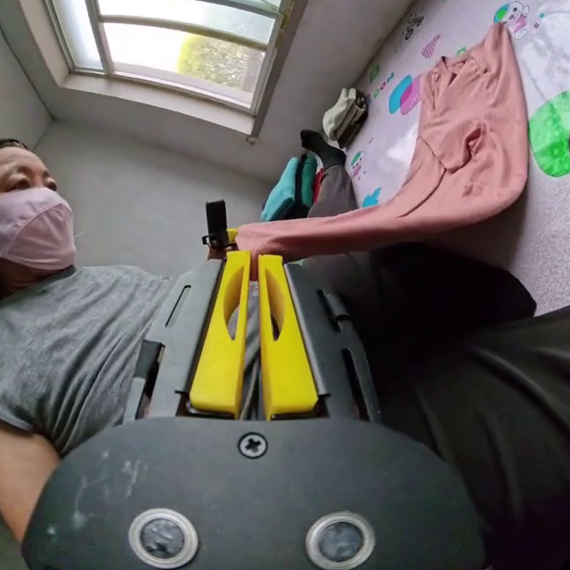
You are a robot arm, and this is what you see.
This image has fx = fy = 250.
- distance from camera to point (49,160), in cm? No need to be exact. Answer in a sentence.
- In this image, the depth of point (49,160) is roughly 124 centimeters.
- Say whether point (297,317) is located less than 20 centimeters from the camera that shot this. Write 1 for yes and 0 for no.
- 1
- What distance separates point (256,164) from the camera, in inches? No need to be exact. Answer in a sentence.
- Seen from the camera, point (256,164) lies at a depth of 75 inches.
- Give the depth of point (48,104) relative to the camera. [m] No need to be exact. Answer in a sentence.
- Seen from the camera, point (48,104) lies at a depth of 1.05 meters.
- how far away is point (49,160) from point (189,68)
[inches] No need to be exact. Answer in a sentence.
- distance from point (189,68) to point (49,160) is roughly 54 inches
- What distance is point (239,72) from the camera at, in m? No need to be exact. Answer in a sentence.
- Point (239,72) sits 1.25 meters from the camera.
